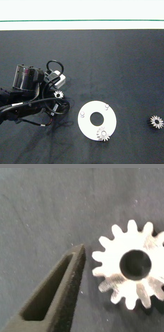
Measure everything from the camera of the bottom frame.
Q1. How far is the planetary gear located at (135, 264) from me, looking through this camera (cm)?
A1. Around 12.4 cm.

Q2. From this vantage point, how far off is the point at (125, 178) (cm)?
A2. Around 13.0 cm.

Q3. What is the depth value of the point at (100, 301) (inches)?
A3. Around 5.4 in.

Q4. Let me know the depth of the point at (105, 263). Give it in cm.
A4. Around 11.6 cm.

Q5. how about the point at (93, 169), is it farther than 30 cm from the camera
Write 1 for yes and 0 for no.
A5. 0

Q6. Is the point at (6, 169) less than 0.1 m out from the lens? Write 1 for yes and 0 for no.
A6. 0

